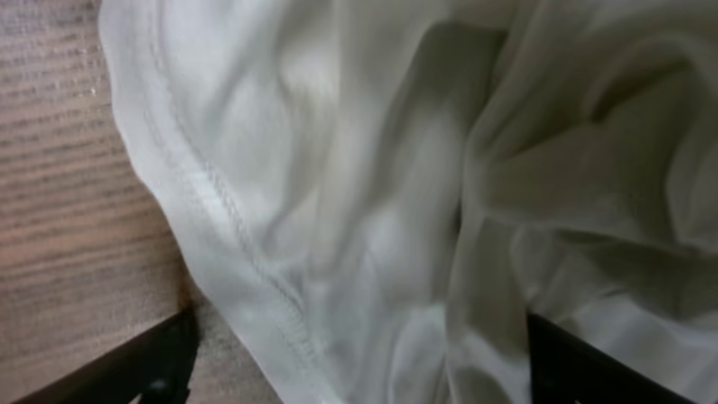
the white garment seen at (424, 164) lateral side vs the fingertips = Right
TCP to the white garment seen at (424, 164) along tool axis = 0.8 centimeters
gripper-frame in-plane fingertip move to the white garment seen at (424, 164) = Right: 1.6 centimeters, up: 4.3 centimeters
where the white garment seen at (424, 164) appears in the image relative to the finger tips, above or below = Above
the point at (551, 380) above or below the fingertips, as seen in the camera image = Below
